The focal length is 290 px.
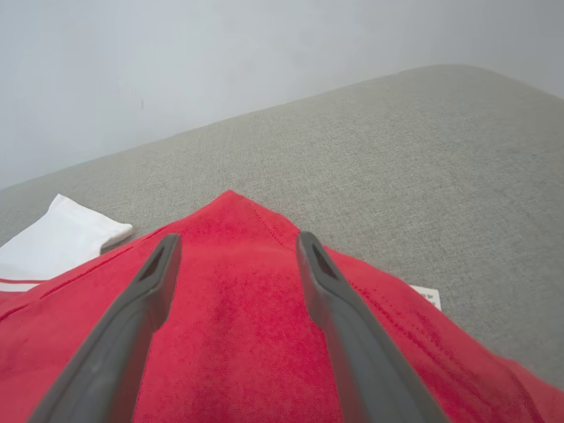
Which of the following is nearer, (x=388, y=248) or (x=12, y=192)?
(x=388, y=248)

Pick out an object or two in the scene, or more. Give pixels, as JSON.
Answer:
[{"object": "small white label", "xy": [427, 294]}]

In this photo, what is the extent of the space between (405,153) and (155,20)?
18.00 inches

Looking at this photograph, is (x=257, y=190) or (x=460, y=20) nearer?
(x=257, y=190)

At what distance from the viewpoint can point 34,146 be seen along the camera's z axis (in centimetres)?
53.6

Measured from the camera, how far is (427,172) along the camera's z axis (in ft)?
0.75

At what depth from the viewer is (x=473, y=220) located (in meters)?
0.19

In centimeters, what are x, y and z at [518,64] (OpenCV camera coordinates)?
(48.9, -30.5, 62.7)

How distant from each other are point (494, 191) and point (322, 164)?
0.12m

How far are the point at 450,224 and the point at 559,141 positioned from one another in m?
0.14

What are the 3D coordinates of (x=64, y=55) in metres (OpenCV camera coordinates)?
(-0.376, -0.273, 0.448)

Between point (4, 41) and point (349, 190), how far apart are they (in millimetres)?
614

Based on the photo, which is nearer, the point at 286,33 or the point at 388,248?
the point at 388,248

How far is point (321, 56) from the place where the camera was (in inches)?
21.31

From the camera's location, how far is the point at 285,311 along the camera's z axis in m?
0.14

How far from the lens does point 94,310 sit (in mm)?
152

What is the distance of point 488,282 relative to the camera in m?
0.16

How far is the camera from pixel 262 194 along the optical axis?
0.23 m
